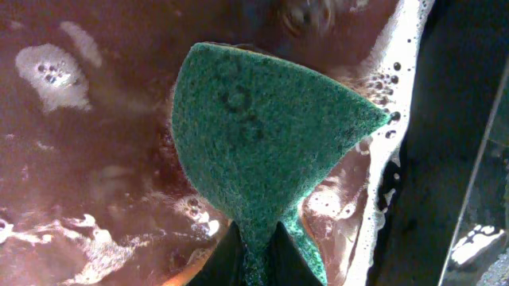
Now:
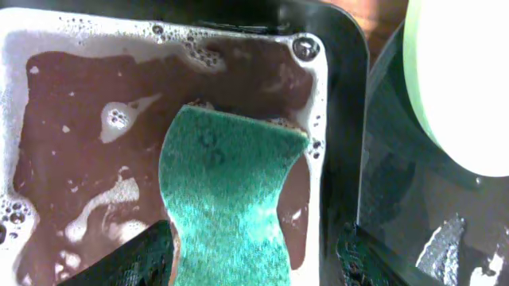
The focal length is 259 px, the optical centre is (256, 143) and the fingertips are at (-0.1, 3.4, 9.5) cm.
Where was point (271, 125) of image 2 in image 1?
[334, 80]
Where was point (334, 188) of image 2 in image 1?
[408, 182]
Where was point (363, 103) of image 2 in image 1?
[495, 54]
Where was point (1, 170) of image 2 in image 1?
out of view
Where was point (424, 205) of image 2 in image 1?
out of view
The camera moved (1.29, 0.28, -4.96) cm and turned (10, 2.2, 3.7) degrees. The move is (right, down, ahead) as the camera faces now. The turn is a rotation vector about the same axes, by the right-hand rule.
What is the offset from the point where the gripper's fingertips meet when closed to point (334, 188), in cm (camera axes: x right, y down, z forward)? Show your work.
Same point in image 1: (408, 182)
Lens distortion: small
With the camera's turn undone = (408, 182) rotated by (-10, -2.2, -3.7) degrees = (404, 219)
Disparity in x = 404 - 334 = 70 px
Pixels from centre = 404 - 256 = 148 px
Depth = (focal length * move right - pixels from centre * move ahead) / disparity = (259 * 1.29 - 148 * (-4.96)) / 70 = (334.11 - (-734.08)) / 70 = 1068.19 / 70 = 15.3 cm
Right of the camera = (x - centre x) * depth / focal length = (334 - 256) * 15.3 / 259 = 4.6 cm
Down from the camera = (y - centre y) * depth / focal length = (188 - 143) * 15.3 / 259 = 2.7 cm
Offset = (right, down, depth) - fingertips = (4.6, 2.7, 15.3) - (-0.1, 3.4, 9.5) = (4.7, -0.7, 5.8) cm
Is that point where the fingertips would close? no
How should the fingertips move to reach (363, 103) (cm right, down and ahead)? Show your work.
Same point in image 1: (495, 54)
Lens distortion: small
With the camera's turn undone = (495, 54) rotated by (-10, -2.2, -3.7) degrees = (463, 91)
Disparity in x = 463 - 363 = 100 px
Pixels from centre = 463 - 256 = 207 px
Depth = (focal length * move right - pixels from centre * move ahead) / disparity = (259 * 1.29 - 207 * (-4.96)) / 100 = (334.11 - (-1026.72)) / 100 = 1360.83 / 100 = 13.6 cm
Right of the camera = (x - centre x) * depth / focal length = (363 - 256) * 13.6 / 259 = 5.6 cm
Down from the camera = (y - centre y) * depth / focal length = (103 - 143) * 13.6 / 259 = -2.1 cm
Offset = (right, down, depth) - fingertips = (5.6, -2.1, 13.6) - (-0.1, 3.4, 9.5) = (5.7, -5.5, 4.1) cm
Is that point where the fingertips would close? no
